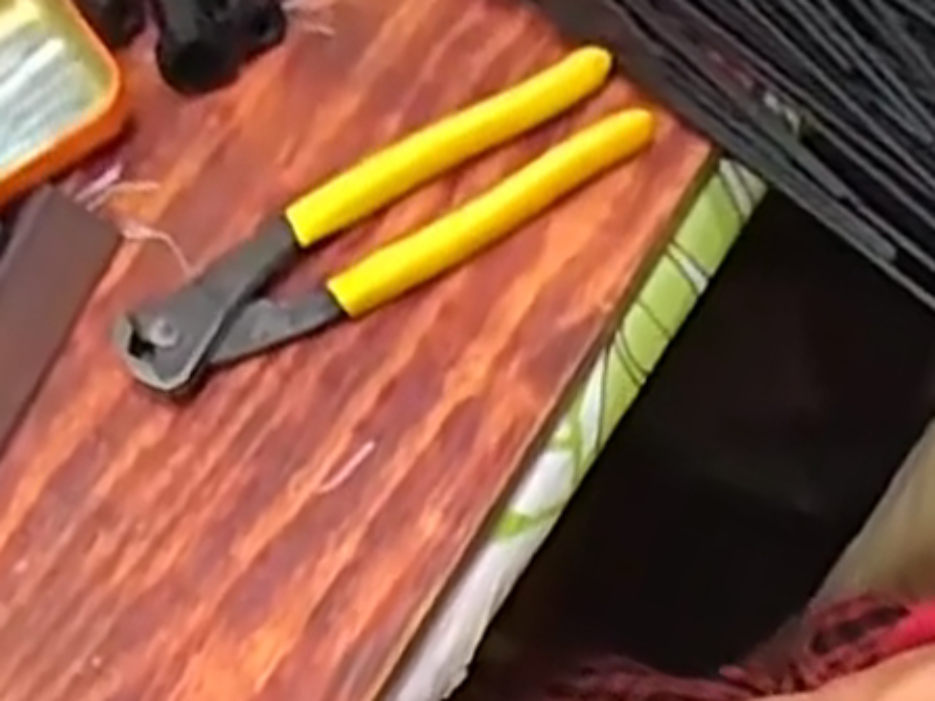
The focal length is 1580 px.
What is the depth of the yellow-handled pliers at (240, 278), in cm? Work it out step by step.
Opposite edges: (122, 359), (610, 76)
True size parallel to the image plane ≈ 16.4 cm
Apparent size = sqrt((610 - 122)^2 + (359 - 76)^2) = 564 px
Distance from the camera = focal length * true size / apparent size = 1580 * 16.4 / 564 = 45.9 cm
